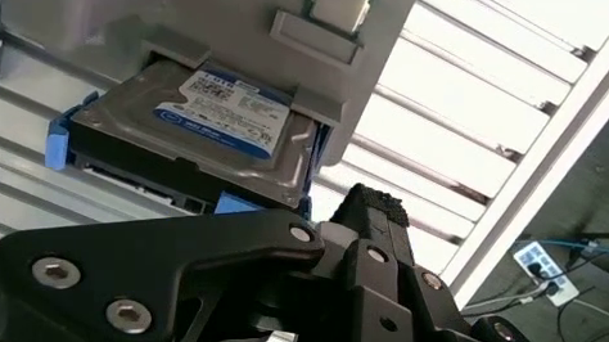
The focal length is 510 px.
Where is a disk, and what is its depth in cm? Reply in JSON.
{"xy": [219, 121], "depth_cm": 26.1}
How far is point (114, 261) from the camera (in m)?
0.080
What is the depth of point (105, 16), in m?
0.230
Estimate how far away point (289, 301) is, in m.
0.109
